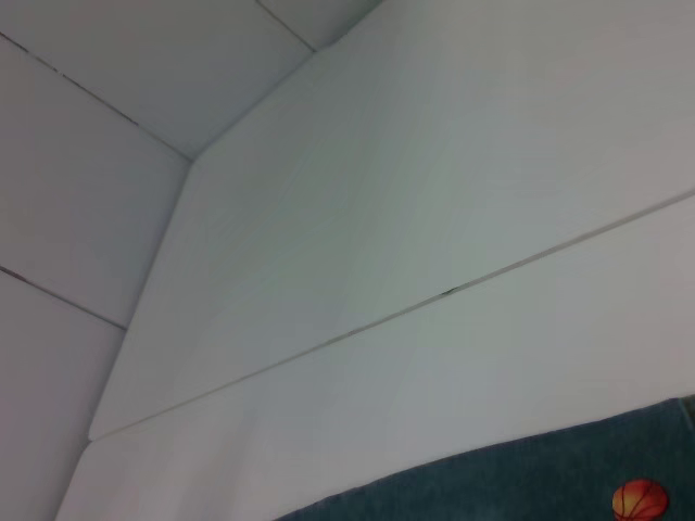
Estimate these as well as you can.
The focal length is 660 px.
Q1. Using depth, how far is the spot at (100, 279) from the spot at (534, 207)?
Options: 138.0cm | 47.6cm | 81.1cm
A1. 81.1cm

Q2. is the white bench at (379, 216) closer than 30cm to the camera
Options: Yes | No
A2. No

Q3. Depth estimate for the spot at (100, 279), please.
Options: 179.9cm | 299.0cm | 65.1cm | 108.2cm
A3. 108.2cm

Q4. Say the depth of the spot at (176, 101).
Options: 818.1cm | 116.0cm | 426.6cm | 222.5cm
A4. 116.0cm

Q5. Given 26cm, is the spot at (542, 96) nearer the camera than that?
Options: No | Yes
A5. No

